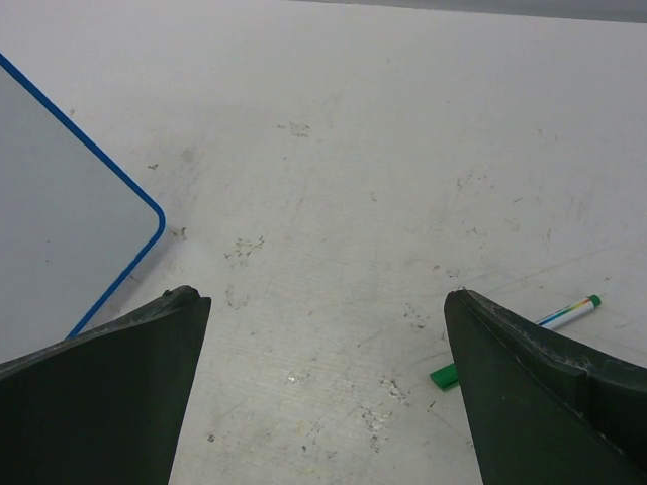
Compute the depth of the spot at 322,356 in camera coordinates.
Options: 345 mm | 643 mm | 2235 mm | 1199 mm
345 mm
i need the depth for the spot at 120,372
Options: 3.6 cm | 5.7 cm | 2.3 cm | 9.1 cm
9.1 cm
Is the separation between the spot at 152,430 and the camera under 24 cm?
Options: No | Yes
Yes
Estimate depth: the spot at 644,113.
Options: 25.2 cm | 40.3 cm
40.3 cm
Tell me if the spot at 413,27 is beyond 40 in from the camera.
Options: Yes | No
No
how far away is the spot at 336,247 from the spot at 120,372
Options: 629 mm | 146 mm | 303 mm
303 mm
